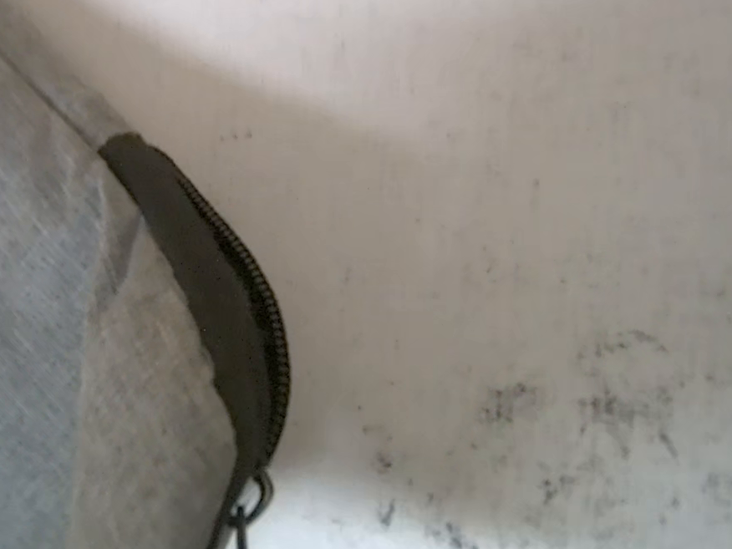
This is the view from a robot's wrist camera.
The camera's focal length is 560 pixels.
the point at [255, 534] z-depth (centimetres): 14.4
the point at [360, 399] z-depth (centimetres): 14.7
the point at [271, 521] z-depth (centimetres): 14.4
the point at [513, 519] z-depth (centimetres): 14.3
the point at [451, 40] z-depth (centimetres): 15.4
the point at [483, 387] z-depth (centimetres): 14.6
